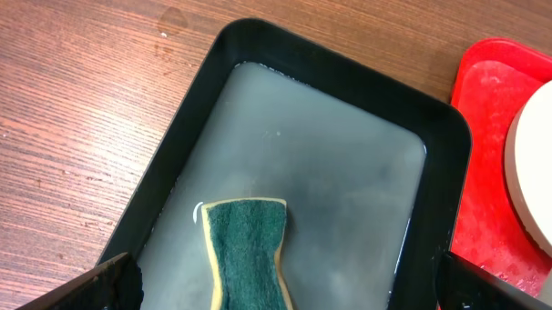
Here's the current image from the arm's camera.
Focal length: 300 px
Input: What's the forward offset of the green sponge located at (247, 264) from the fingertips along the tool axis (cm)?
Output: 6.0 centimetres
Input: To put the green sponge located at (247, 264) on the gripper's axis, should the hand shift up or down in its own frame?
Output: Down
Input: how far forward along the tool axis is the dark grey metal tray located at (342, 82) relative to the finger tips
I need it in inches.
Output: 6.1 inches
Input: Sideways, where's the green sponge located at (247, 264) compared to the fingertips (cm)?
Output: Left: 2.3 centimetres
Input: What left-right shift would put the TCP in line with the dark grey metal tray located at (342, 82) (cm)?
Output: Right: 4.1 centimetres
